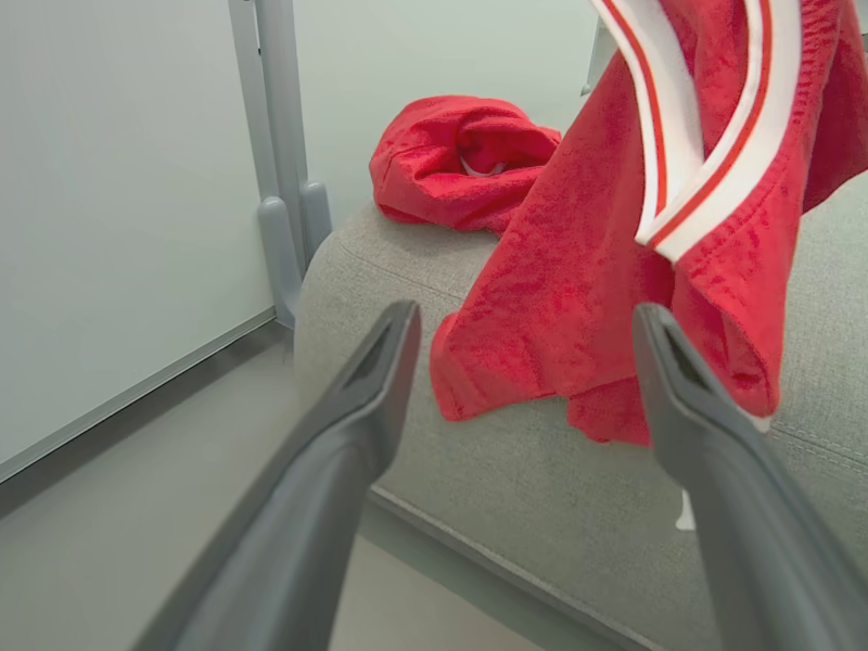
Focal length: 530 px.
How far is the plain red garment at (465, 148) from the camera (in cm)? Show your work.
Actual size ≈ 9.5 cm
Edges: (453, 228), (473, 97)
Apparent size = √((473 - 453)² + (228 - 97)²) = 133 px
Distance = focal length × actual size / apparent size = 530 × 9.5 / 133 = 37.9 cm
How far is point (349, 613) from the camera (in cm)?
48.9
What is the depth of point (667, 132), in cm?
19.9
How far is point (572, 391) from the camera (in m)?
0.302
